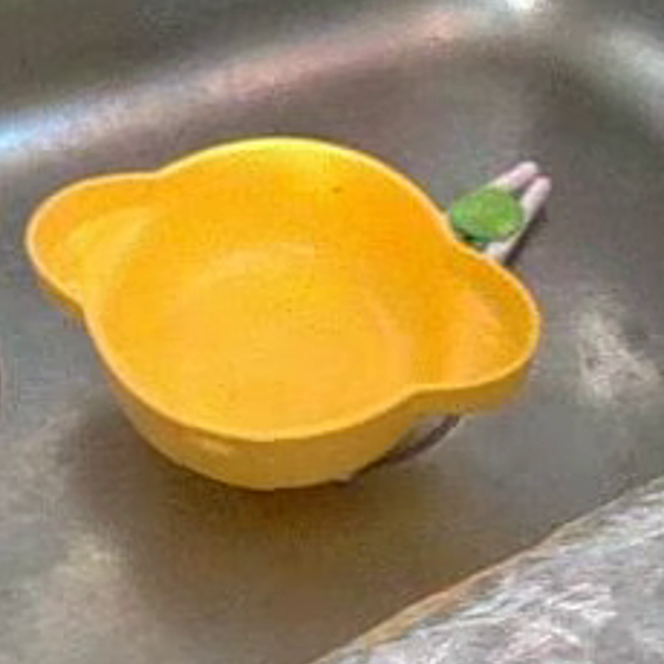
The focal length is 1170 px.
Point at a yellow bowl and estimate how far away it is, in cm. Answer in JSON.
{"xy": [284, 304], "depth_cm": 34.2}
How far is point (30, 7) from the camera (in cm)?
40.0
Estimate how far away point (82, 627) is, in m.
0.307
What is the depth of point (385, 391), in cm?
32.2
